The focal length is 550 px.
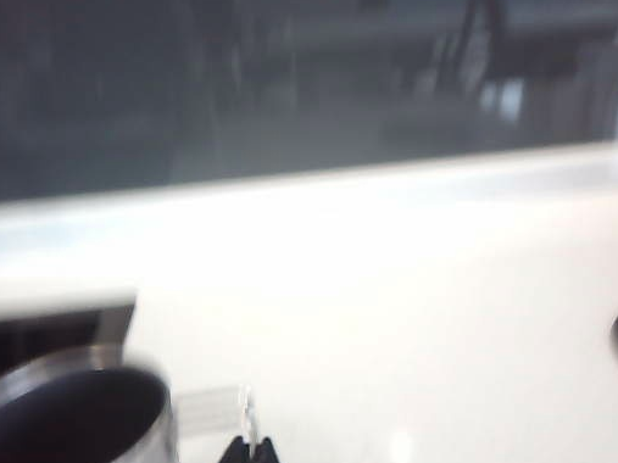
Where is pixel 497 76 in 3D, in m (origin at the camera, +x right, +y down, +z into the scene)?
(0.200, -0.165, 0.595)

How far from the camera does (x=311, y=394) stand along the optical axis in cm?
36.0

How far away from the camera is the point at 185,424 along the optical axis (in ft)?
1.115

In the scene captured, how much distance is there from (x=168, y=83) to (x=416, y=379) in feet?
1.210

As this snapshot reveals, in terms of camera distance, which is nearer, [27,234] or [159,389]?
[159,389]

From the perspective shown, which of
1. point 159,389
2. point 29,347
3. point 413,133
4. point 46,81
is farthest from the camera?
point 413,133

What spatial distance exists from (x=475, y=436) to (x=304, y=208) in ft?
1.079

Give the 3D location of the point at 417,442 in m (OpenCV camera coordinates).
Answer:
(0.062, 0.120, 0.314)

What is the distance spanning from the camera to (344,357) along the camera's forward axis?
39.6cm

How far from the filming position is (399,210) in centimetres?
61.2

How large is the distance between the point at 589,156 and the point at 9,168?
617mm

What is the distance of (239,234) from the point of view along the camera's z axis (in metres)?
0.596

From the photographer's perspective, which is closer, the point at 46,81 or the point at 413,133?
the point at 46,81

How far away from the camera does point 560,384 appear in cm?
35.6

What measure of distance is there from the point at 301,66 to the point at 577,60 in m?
0.297

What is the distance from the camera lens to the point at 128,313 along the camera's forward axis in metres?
0.475

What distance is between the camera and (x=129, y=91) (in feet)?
1.793
